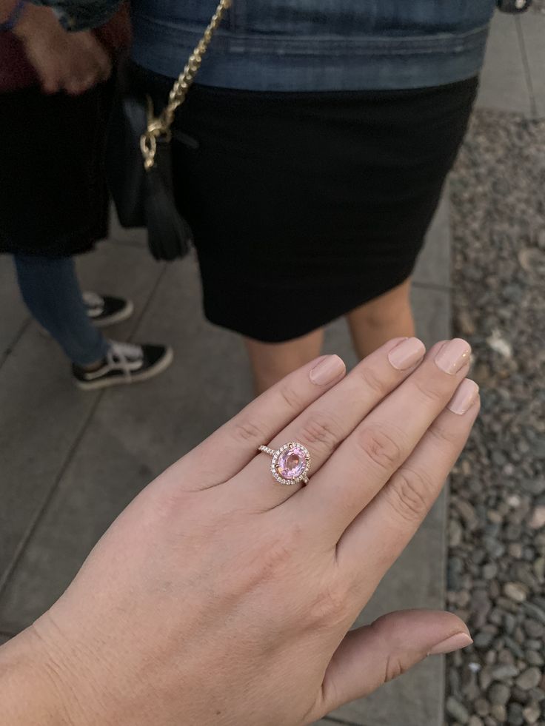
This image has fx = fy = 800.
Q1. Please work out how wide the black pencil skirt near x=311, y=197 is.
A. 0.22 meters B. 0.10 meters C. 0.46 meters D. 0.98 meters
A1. C.

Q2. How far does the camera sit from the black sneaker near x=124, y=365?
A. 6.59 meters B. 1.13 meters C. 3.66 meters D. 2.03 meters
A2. D.

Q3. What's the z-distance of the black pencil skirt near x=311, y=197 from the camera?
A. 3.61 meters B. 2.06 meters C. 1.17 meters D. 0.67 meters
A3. C.

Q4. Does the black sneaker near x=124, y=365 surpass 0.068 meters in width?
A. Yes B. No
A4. A.

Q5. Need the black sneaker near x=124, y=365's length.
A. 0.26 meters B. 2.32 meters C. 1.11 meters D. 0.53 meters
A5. A.

